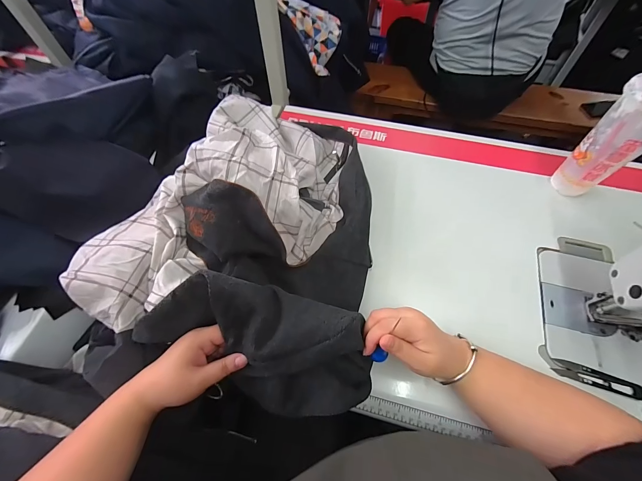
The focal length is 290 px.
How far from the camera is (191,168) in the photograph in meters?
0.360

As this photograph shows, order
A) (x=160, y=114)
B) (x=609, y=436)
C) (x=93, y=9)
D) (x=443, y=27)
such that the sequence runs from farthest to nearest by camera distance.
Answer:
(x=443, y=27)
(x=93, y=9)
(x=160, y=114)
(x=609, y=436)

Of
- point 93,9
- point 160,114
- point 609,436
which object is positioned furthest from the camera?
point 93,9

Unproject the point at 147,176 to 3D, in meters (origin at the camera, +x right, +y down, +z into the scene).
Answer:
(-0.321, -0.118, 0.531)

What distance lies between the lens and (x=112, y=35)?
24.70 inches

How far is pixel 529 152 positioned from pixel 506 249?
0.737ft

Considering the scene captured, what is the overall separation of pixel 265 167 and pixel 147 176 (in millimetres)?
302

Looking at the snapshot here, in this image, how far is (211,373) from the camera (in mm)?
312

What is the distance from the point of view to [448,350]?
0.318 m

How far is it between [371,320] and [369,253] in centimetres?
14.2

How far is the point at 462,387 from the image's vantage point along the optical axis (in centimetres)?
34.2

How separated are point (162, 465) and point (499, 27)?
121.9cm

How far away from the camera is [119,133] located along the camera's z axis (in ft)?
1.713

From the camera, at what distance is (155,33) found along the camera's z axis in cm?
64.5

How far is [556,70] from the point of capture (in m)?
1.506

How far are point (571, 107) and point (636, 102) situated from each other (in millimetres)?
938

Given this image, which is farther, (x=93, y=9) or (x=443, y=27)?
(x=443, y=27)

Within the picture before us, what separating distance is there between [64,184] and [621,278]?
2.475ft

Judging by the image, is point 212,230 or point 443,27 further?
point 443,27

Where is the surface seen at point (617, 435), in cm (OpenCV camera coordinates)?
(29.6, 19.4, 28.7)

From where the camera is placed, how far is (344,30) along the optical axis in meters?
0.680

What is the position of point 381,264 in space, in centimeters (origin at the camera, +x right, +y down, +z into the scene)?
(9.6, 3.8, 45.4)

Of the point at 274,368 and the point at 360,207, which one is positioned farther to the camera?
the point at 360,207
